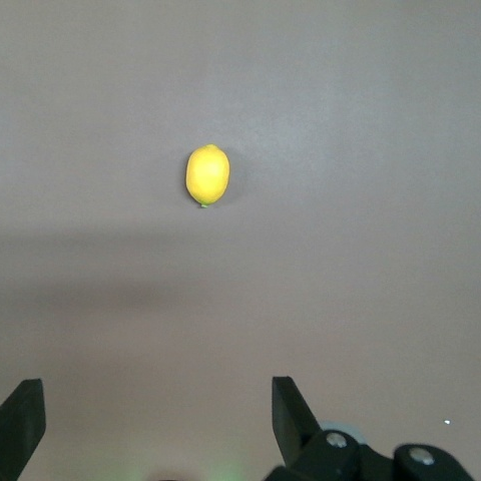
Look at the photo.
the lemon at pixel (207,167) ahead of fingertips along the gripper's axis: 15.8in.
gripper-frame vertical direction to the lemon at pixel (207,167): Up.
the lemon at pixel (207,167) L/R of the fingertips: Right.
